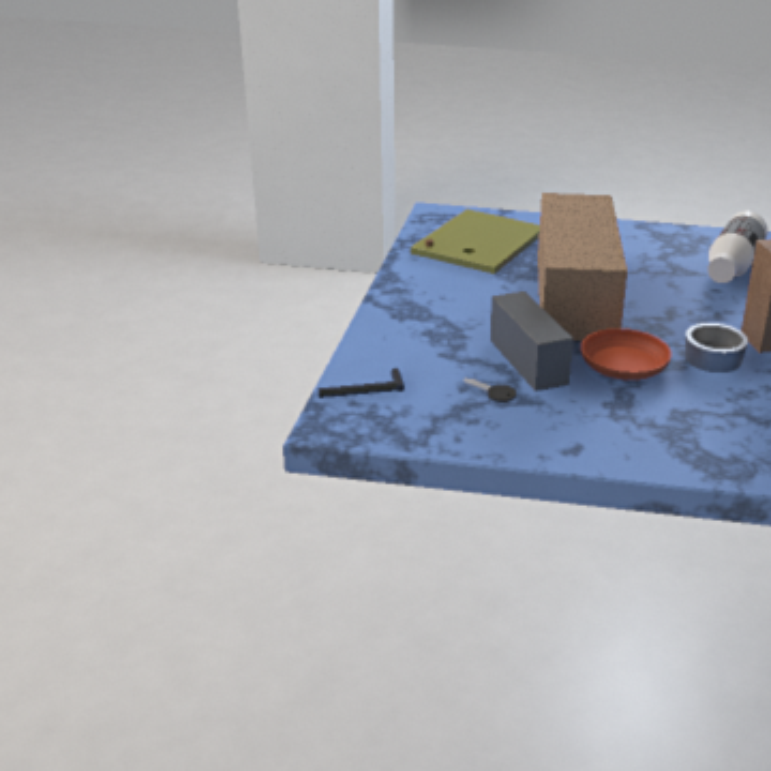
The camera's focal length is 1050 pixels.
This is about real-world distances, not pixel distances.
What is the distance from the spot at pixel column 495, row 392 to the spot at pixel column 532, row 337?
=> 6.0 cm
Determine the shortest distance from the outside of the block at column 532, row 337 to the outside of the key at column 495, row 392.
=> 1.7 cm
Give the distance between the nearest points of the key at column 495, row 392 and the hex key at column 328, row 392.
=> 5.6 cm
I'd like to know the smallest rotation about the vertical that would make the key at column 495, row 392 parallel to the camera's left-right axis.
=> 21°
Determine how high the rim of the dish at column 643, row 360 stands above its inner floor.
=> 1.4 cm
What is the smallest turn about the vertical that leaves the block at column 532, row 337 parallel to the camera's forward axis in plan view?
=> 18°
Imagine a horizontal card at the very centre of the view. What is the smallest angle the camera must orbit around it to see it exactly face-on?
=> 59°
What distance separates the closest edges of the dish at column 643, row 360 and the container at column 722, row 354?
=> 1.9 cm
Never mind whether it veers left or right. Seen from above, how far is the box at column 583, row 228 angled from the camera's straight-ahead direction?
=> 7°
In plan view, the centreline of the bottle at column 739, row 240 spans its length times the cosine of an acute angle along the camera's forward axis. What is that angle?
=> 30°
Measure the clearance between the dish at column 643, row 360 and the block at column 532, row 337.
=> 2.4 cm
